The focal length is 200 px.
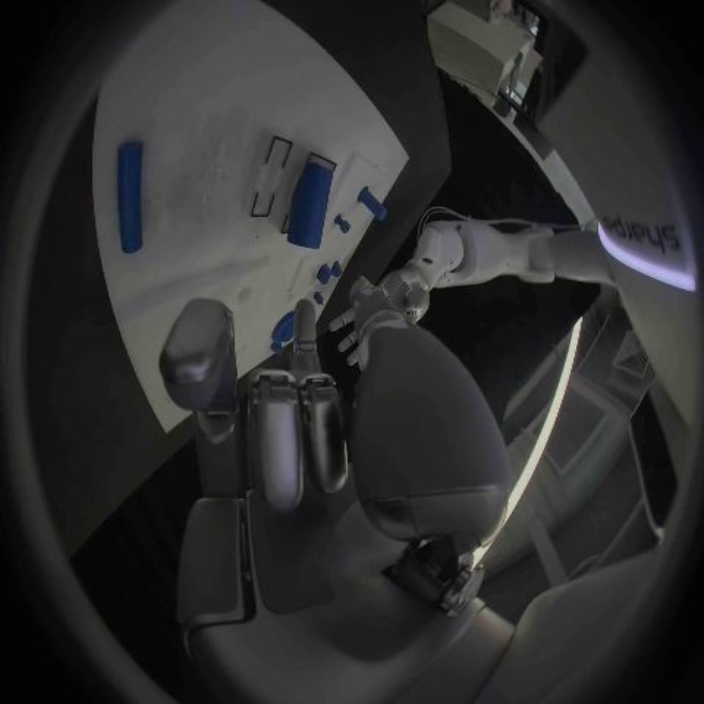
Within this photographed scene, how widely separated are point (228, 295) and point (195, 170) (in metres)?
0.116

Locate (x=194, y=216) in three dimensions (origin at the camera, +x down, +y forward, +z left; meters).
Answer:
(-0.079, 0.105, 0.110)

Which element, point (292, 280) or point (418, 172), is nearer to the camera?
point (292, 280)

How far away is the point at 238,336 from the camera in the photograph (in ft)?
0.831

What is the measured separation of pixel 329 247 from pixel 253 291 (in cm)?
13.0

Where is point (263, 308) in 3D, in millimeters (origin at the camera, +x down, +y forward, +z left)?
(-49, 265, 117)

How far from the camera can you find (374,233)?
1.330 feet

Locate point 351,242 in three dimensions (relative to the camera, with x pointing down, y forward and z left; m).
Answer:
(-0.159, 0.339, -0.010)

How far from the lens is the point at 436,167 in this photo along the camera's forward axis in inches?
15.38

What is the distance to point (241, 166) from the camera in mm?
110

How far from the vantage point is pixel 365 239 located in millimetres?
391

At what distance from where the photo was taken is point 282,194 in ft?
0.478

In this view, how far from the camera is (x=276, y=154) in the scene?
0.378 feet

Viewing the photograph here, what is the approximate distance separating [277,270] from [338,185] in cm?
11.3

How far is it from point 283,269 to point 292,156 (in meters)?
0.131

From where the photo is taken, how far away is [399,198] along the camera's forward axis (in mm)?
369

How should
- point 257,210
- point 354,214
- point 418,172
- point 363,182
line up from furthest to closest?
point 418,172, point 354,214, point 363,182, point 257,210

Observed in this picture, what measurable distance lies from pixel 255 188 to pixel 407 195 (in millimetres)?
382

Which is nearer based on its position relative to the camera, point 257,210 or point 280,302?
point 257,210

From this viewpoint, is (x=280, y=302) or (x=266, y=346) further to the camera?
(x=266, y=346)

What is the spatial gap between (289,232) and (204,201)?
77 mm

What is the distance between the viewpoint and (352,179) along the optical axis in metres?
0.212

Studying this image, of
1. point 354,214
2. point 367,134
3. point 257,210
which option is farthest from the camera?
point 354,214
